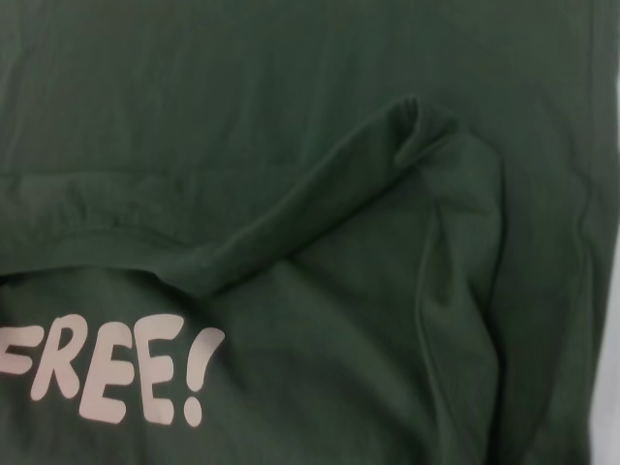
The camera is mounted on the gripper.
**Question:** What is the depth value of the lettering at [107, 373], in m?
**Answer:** Approx. 0.33 m.

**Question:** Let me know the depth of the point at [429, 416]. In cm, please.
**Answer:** Approx. 25 cm.

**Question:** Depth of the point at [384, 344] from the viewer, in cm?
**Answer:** Approx. 27 cm.

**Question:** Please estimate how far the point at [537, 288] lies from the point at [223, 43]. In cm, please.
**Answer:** Approx. 26 cm.

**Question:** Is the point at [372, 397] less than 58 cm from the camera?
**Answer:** Yes.

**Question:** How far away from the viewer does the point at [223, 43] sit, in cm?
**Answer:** Approx. 40 cm.

